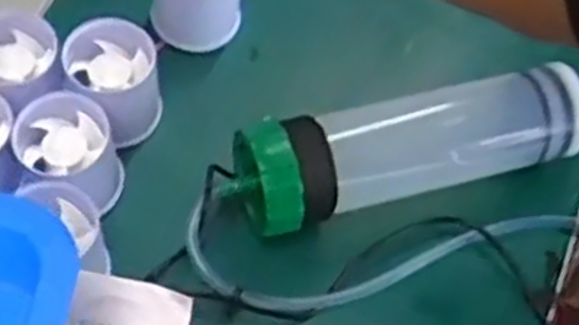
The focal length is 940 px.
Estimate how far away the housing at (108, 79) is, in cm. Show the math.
Edges: (118, 18), (118, 149)
Real span ≈ 7.5 cm
Span in pixels = 149 - 18 = 131 px
Depth = focal length × real span / span in pixels = 940 × 7.5 / 131 = 53.8 cm
